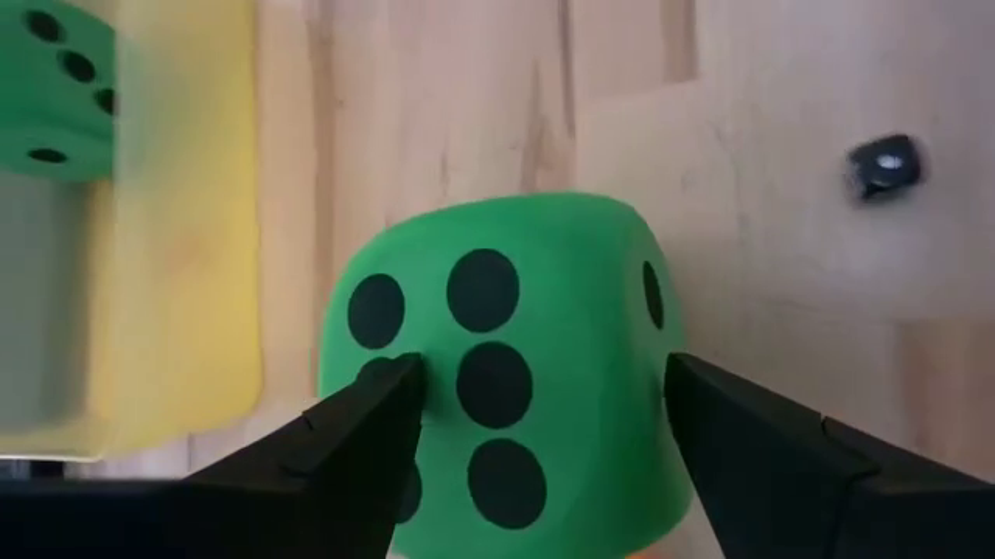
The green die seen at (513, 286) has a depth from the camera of 9.8 cm.
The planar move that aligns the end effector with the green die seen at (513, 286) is 0.8 cm left and 2.1 cm up.
